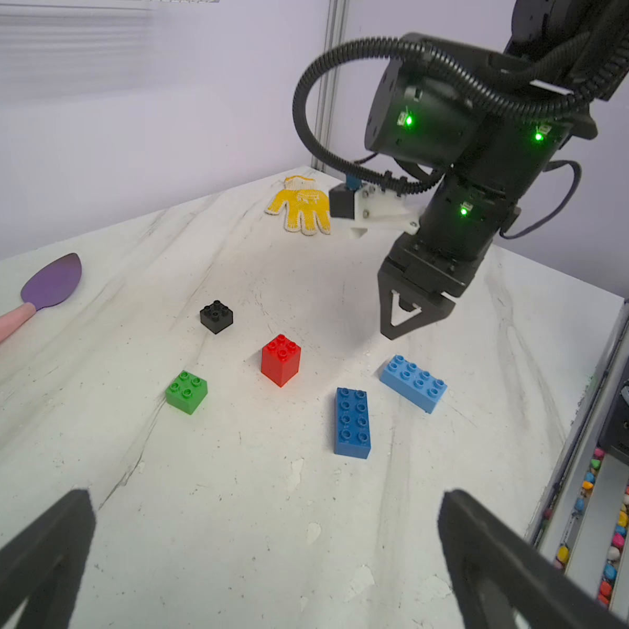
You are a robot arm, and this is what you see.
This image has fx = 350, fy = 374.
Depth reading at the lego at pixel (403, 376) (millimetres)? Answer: Around 405 millimetres.
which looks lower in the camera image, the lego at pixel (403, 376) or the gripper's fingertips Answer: The gripper's fingertips.
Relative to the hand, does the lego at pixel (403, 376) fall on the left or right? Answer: Right.
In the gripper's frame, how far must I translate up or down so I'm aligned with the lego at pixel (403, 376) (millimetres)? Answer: 159 millimetres down.
